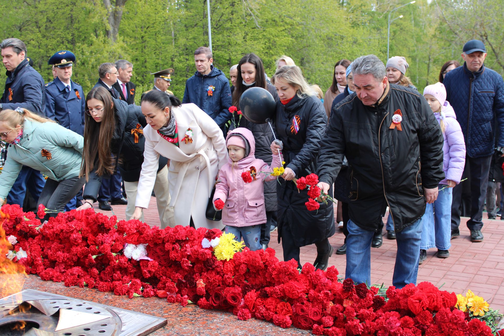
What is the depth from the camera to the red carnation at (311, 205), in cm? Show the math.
Edge pixels: (304, 204), (319, 204)
True size across the line of sight ≈ 9.3 cm
Size in the image = 319 − 304 = 15 px
Focal length ≈ 480 px
Depth = focal length × true size ÷ size in the image = 480 × 9.3 ÷ 15 = 297.6 cm
